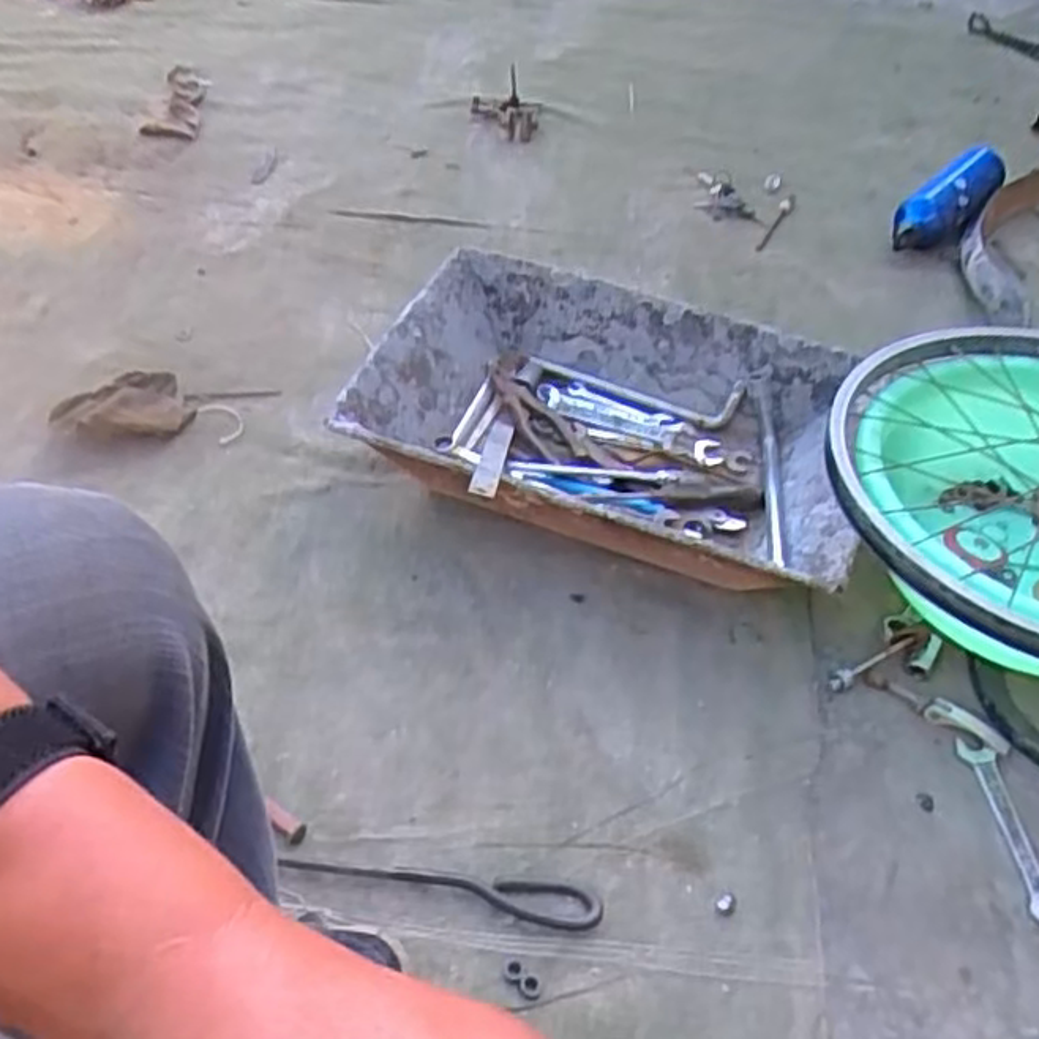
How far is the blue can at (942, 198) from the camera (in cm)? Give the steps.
Edge pixels: (892, 248), (1003, 160)
Physical size: about 17.3 cm
Size in the image = sqrt((1003 - 892)^2 + (248 - 160)^2) = 142 px
Focal length: about 990 px
Depth = focal length * physical size / size in the image = 990 * 17.3 / 142 = 120.6 cm
